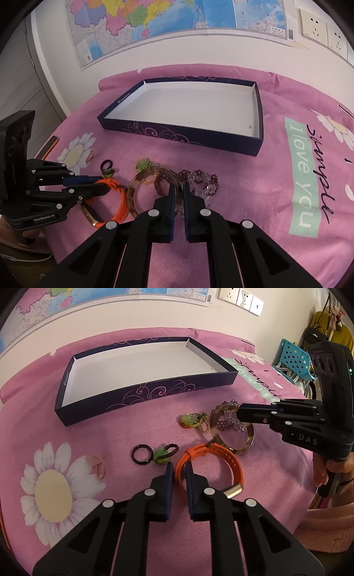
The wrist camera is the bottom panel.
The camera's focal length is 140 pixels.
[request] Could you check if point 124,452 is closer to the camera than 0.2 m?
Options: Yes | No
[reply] Yes
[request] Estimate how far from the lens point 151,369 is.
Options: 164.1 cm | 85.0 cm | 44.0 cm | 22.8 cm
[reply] 22.8 cm
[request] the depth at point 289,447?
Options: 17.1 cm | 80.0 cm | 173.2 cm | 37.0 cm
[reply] 17.1 cm
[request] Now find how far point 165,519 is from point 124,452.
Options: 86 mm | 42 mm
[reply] 86 mm
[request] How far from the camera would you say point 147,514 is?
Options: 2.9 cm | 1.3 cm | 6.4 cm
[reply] 6.4 cm
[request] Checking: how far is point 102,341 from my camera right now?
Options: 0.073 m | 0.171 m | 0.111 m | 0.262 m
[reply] 0.262 m
